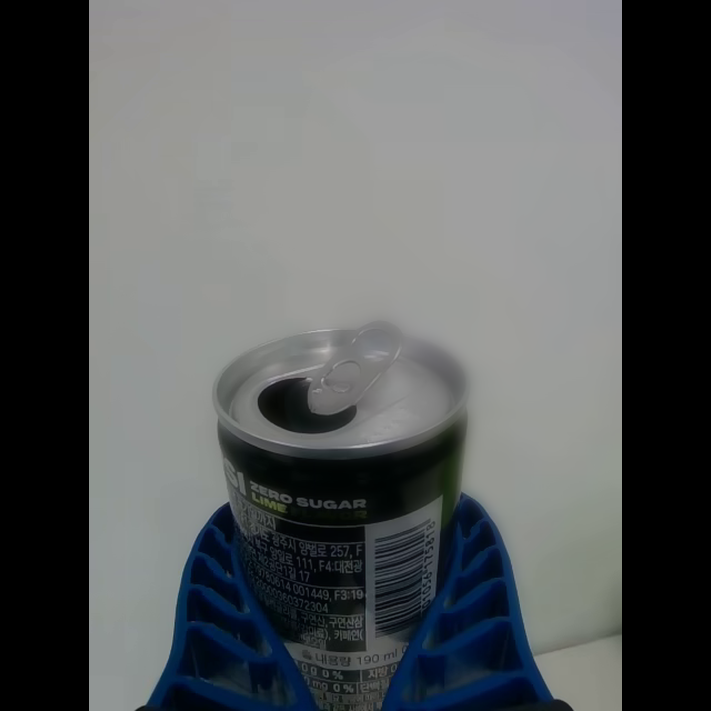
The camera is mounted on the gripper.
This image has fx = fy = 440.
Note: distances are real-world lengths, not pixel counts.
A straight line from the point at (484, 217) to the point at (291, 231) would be thirteen centimetres long.
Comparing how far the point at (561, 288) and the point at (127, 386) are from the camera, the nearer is the point at (127, 386).
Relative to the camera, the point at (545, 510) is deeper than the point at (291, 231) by eleven centimetres.
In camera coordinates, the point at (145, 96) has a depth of twenty-three centimetres.
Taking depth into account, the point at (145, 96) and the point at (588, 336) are thirty-four centimetres apart.
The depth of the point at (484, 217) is twenty-nine centimetres.
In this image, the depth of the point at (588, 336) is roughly thirty-four centimetres.
